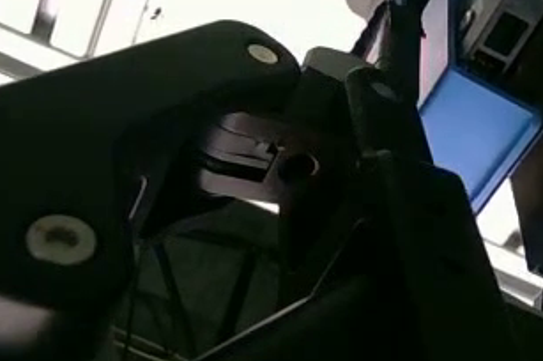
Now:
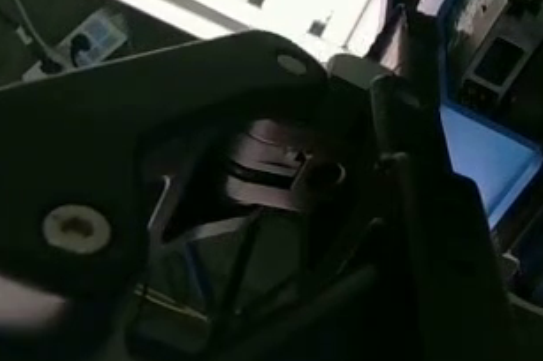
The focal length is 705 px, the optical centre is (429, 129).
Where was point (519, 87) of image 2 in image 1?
moved
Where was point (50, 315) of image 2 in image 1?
on the gripper
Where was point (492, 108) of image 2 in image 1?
moved
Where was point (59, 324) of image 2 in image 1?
on the gripper
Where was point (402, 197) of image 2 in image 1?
on the gripper
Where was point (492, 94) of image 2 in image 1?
moved
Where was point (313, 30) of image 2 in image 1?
hidden
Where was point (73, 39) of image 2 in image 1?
hidden
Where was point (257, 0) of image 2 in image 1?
hidden
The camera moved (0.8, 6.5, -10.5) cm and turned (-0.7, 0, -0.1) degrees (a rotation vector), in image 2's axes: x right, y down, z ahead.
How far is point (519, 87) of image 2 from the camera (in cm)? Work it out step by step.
In image 1: it moved, so can't triangulate
Depth ≈ 12.3 cm
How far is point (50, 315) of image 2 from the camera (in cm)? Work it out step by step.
In image 1: it moves with the camera, so can't triangulate
Depth ≈ 6.1 cm
